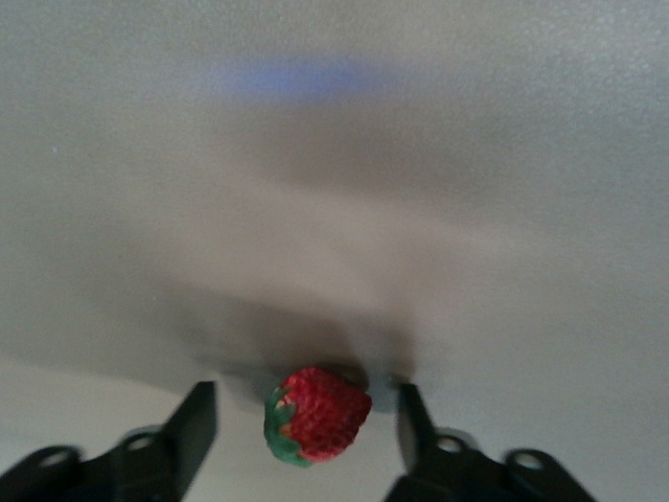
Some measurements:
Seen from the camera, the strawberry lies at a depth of 13.3 centimetres.
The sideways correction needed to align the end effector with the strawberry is 0.4 centimetres to the right.
